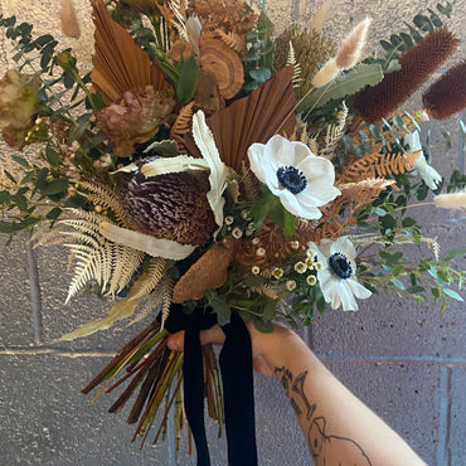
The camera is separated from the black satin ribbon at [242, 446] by 26 inches.
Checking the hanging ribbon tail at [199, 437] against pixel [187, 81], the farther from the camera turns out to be the hanging ribbon tail at [199, 437].
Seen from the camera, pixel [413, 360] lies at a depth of 37 inches.
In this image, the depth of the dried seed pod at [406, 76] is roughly 24 inches.
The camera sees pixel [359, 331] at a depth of 37 inches.
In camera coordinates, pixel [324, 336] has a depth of 37 inches.
